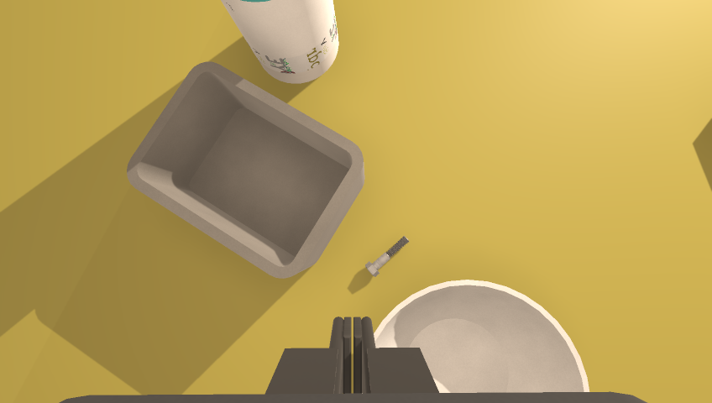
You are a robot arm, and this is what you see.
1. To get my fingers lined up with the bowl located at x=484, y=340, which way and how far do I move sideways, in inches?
right 3.5
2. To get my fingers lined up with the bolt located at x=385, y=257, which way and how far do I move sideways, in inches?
right 0.9
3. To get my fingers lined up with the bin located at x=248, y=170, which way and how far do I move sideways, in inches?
left 3.0
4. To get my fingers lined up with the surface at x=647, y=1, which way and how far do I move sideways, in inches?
right 8.7
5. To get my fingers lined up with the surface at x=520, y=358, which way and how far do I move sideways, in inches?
right 4.2
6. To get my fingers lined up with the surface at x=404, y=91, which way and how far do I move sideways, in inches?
right 1.5
